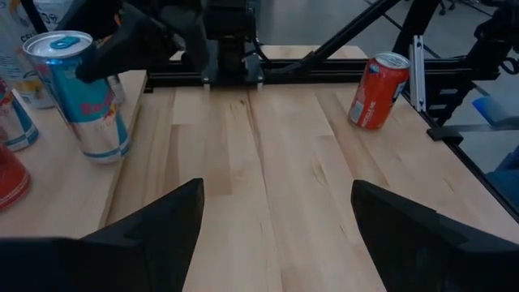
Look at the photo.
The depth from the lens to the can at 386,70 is 391 mm.
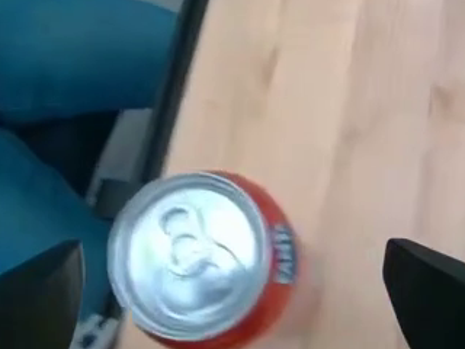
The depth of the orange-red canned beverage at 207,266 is 145 mm.
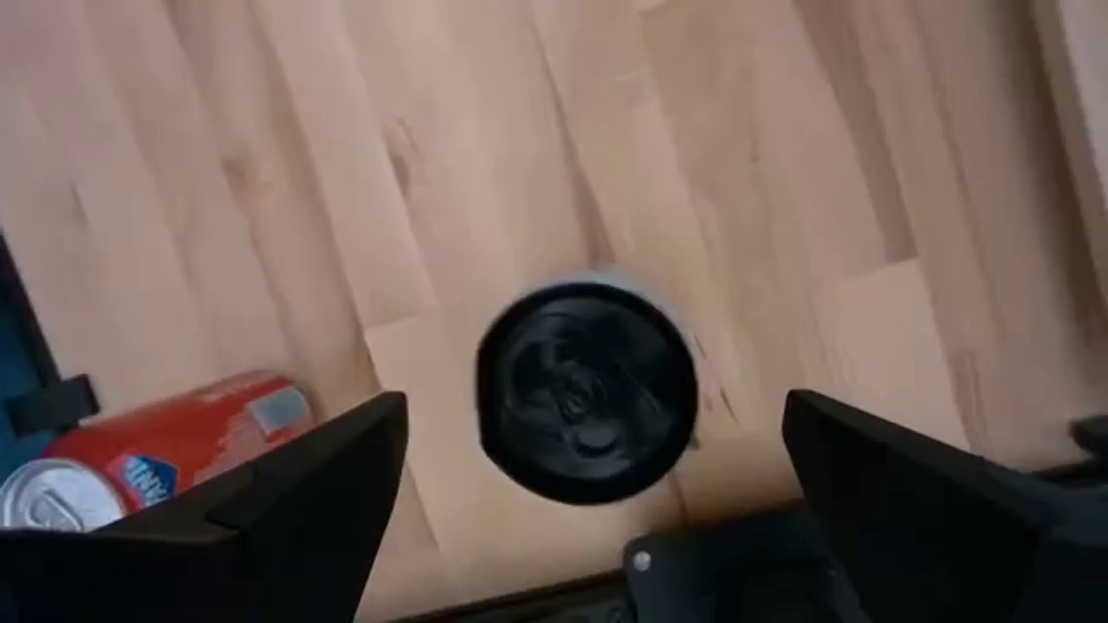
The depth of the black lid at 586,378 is 130 mm.
